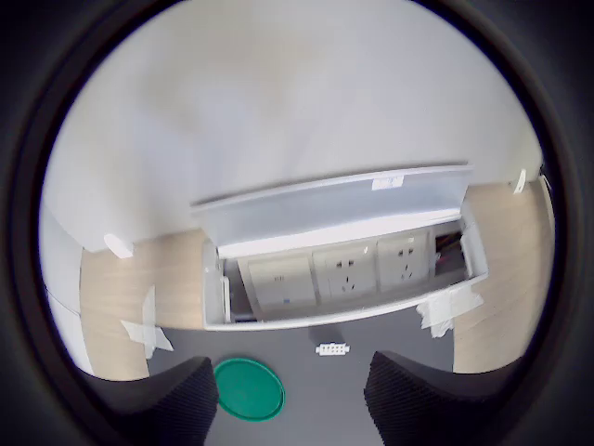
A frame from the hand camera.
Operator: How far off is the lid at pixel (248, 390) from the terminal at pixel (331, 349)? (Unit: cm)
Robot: The distance is about 10.2 cm.
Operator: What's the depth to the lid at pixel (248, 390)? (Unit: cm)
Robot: I'd say 21.9 cm.
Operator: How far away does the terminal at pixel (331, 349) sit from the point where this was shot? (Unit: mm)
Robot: The camera is 228 mm from the terminal at pixel (331, 349).
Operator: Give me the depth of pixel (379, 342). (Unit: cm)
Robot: Somewhere near 22.5 cm.
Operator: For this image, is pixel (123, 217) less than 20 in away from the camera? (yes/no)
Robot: yes
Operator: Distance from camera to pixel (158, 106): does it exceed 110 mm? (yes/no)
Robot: yes
